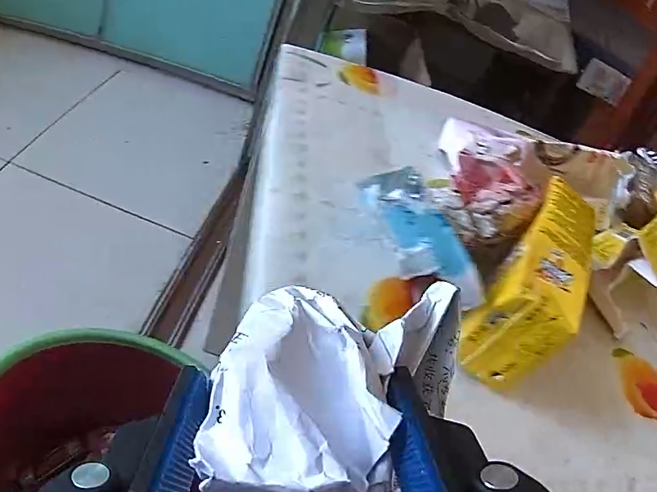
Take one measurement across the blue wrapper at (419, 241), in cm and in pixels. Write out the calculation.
Actual size: about 2.7 cm
Edges: (399, 254), (451, 224)
Size in the image = sqrt((451 - 399)^2 + (254 - 224)^2) = 60 px
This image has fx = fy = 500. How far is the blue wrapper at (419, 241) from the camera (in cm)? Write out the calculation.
Distance = focal length * actual size / size in the image = 500 * 2.7 / 60 = 22.5 cm
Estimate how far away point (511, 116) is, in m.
1.197
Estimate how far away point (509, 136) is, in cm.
35.6
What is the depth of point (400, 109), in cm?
39.5
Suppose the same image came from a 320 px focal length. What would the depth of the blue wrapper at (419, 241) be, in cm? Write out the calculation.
Distance = focal length * actual size / size in the image = 320 * 2.7 / 60 = 14.4 cm
